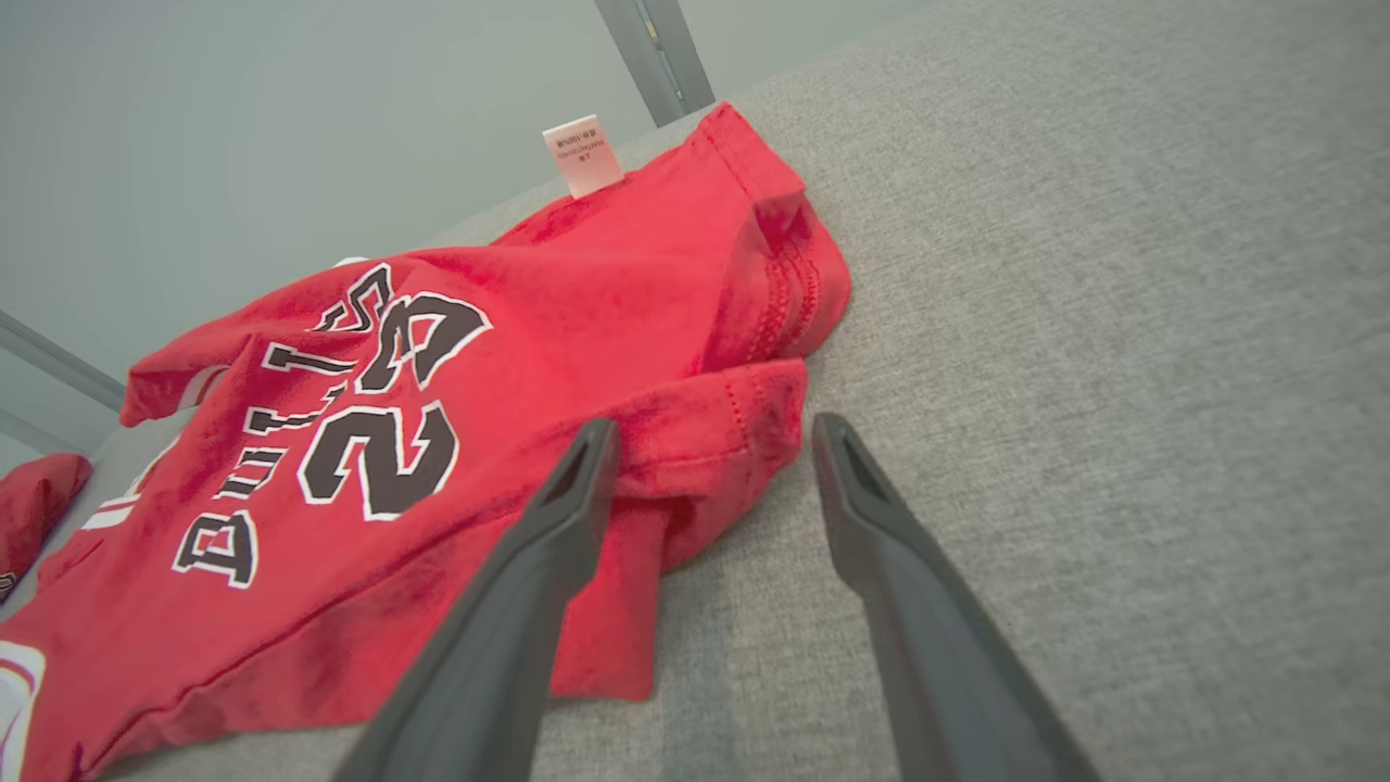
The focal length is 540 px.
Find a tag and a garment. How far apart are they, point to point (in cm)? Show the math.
Tag: pixel (577, 142), depth: about 23.2 cm
Garment: pixel (397, 387), depth: about 20.9 cm
Gap in the image plane: about 12.5 cm
Depth gap = 23.2 - 20.9 = 2.3 cm
Total distance = sqrt(gap in the image plane^2 + depth gap^2) = sqrt(12.5^2 + 2.3^2) = 12.7 cm
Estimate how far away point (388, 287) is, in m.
0.241
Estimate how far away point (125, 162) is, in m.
0.589
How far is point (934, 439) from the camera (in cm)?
12.0
